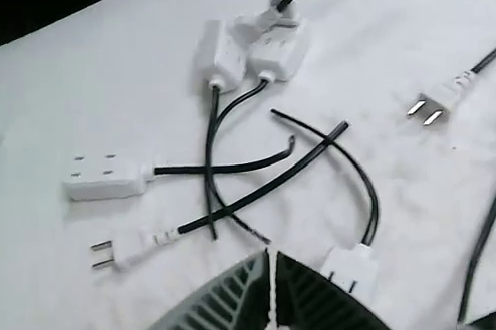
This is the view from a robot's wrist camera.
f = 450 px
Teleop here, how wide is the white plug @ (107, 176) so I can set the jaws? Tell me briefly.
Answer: Roughly 2.8 cm.
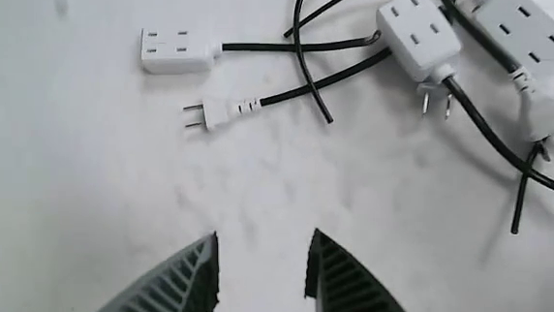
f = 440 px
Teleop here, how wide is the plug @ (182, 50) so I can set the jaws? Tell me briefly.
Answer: Roughly 3.0 cm.
